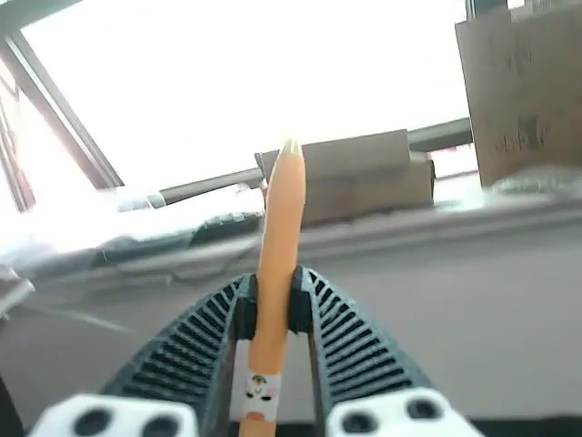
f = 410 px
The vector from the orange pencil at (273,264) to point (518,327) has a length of 16 in.
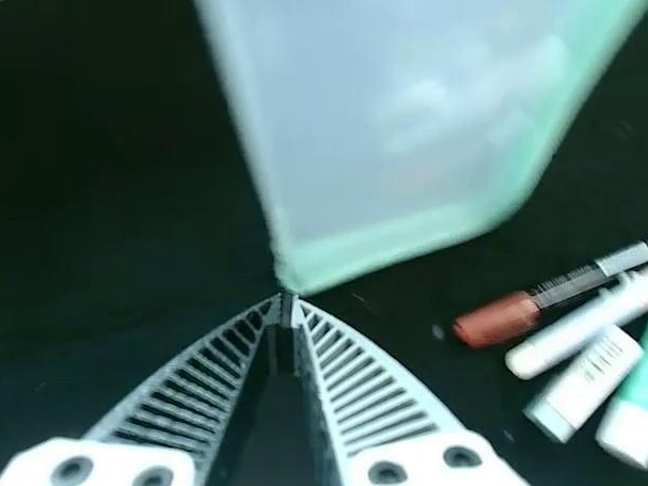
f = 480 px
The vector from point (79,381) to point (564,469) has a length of 10 in.
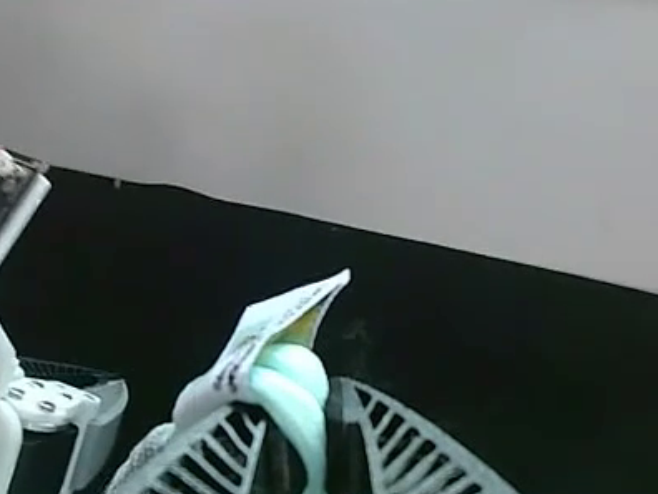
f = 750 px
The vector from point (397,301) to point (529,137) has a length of 6 in.
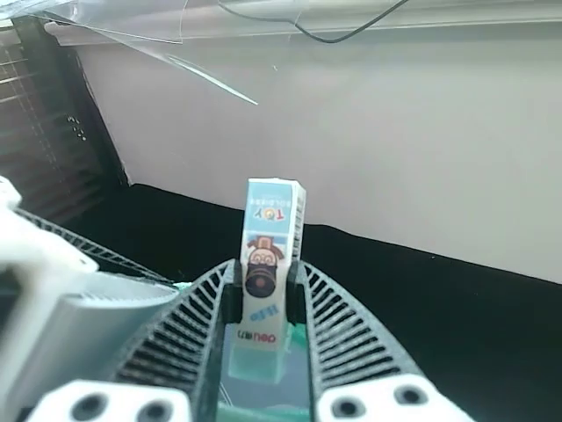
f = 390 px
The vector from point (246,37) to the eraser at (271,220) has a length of 13 in.
